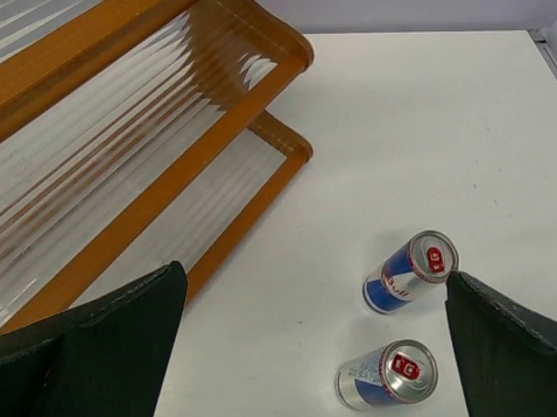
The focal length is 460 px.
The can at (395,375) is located 25.8 centimetres from the end effector's fingertips.
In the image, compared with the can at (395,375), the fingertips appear higher.
